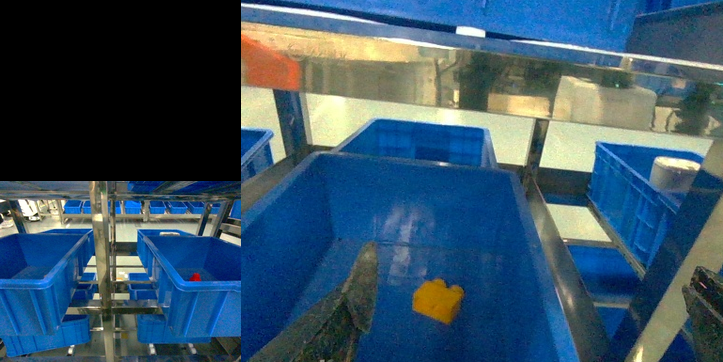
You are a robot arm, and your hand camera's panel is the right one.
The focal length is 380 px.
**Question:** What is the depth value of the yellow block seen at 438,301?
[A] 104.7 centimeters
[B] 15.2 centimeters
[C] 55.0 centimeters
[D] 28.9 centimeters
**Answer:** [C] 55.0 centimeters

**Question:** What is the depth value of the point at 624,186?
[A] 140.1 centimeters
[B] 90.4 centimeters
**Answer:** [B] 90.4 centimeters

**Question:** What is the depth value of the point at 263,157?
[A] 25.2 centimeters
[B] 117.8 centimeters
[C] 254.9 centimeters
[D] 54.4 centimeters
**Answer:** [B] 117.8 centimeters

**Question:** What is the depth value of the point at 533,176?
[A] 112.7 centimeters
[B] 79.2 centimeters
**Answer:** [A] 112.7 centimeters

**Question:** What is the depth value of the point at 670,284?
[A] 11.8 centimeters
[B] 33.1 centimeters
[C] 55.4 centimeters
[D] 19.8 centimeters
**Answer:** [B] 33.1 centimeters

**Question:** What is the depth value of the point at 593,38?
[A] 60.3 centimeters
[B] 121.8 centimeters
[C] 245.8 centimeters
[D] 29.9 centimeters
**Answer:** [D] 29.9 centimeters

